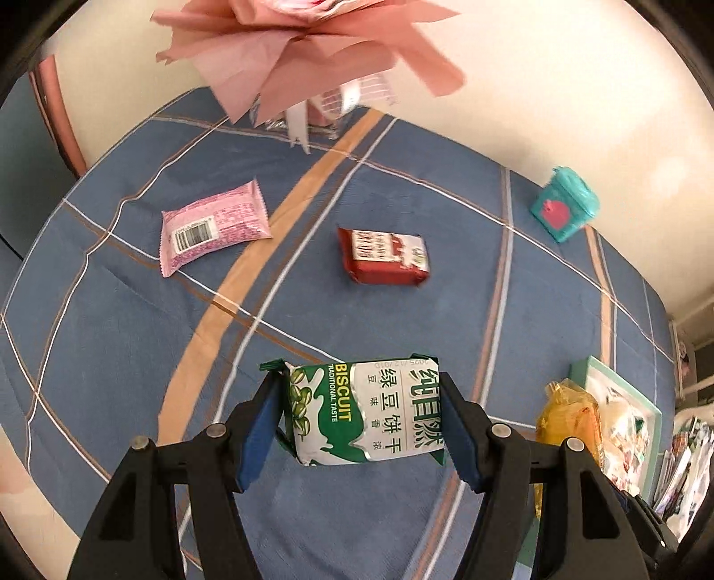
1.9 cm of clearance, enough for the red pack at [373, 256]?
No.
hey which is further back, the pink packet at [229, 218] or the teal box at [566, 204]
The teal box lies farther out.
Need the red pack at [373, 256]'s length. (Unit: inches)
I'd say 2.8 in.
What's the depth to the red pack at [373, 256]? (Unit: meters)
Its depth is about 0.213 m.
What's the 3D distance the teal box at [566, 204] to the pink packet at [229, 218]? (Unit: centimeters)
Roughly 39.3 cm.
